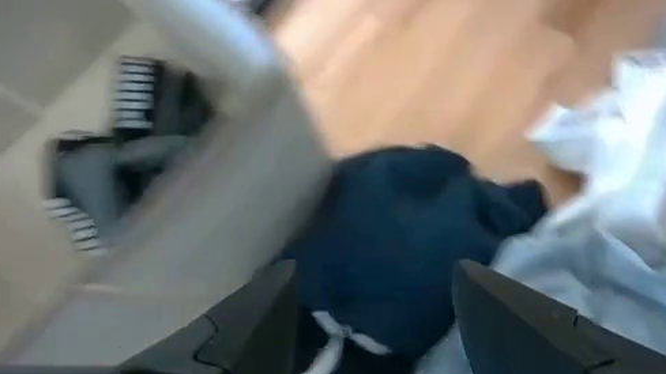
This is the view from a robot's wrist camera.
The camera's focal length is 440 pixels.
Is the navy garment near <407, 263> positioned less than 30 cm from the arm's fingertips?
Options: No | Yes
Yes
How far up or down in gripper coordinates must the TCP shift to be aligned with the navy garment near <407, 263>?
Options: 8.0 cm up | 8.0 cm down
8.0 cm down
